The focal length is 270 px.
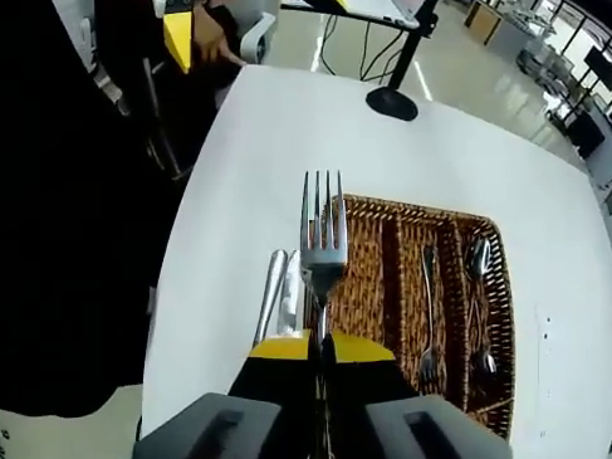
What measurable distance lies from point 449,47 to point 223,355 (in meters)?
4.217

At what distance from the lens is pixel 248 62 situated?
66.3cm

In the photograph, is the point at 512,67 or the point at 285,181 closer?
the point at 285,181

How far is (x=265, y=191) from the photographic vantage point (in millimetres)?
343

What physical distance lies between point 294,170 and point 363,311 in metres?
0.208

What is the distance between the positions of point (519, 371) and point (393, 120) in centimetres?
49.1

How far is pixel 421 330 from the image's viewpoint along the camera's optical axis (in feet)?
0.928

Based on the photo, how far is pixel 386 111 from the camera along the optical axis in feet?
1.437

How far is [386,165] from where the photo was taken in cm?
39.0

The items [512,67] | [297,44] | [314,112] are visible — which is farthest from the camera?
[512,67]

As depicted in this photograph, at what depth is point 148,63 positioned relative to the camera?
37.3cm

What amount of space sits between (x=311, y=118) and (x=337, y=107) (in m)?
0.062

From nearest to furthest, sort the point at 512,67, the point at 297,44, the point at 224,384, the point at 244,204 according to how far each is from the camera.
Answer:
1. the point at 224,384
2. the point at 244,204
3. the point at 297,44
4. the point at 512,67

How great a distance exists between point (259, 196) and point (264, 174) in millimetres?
37

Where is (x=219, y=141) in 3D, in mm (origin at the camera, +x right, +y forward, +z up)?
(-132, 371, 131)

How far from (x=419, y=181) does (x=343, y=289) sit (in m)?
0.217

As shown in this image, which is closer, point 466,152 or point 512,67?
point 466,152

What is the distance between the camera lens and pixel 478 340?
0.279 metres

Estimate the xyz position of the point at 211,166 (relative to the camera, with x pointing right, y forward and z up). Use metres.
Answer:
(-0.133, 0.350, 0.087)

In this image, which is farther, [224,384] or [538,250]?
[538,250]

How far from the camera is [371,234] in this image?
327 mm

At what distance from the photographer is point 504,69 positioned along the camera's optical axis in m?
2.868

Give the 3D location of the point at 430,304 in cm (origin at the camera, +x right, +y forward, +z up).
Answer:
(15.3, 29.5, -9.5)
